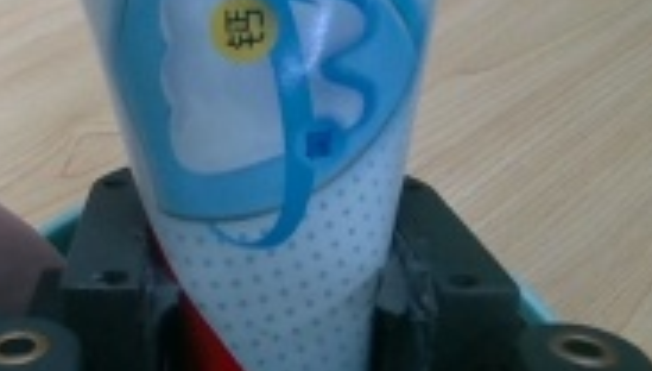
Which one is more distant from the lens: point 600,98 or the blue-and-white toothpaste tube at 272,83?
point 600,98
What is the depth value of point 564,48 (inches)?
12.9
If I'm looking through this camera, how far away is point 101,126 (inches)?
10.0
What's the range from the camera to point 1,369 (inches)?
2.6
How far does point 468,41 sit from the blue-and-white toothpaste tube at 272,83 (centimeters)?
25.8
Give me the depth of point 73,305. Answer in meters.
0.074
